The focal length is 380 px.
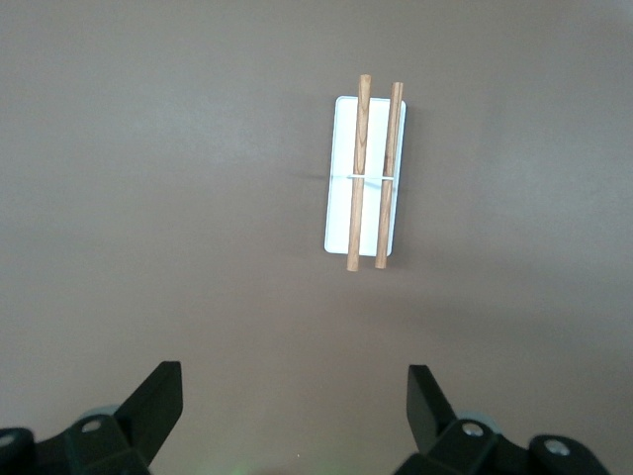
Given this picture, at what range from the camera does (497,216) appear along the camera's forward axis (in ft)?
1.97

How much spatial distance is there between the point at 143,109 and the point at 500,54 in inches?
21.69

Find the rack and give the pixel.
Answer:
(364,178)

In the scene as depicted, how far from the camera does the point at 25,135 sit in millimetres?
609

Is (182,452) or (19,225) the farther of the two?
(182,452)

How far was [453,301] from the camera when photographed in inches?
24.46

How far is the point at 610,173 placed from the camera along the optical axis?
1.914 ft

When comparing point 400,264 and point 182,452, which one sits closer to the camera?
point 400,264

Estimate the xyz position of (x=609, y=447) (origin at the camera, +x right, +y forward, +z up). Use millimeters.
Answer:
(489, 643, -347)

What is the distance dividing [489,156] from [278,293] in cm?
39.6

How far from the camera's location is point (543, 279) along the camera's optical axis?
0.61 m

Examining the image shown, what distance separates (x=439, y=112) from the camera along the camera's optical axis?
0.58 m

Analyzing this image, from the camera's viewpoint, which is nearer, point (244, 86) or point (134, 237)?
point (244, 86)

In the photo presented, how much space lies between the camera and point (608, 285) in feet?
1.99

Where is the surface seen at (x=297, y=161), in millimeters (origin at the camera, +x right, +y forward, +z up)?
(-35, 601, 125)

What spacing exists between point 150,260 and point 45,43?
1.214 ft

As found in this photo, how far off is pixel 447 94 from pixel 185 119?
1.329ft

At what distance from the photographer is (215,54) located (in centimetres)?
58.2
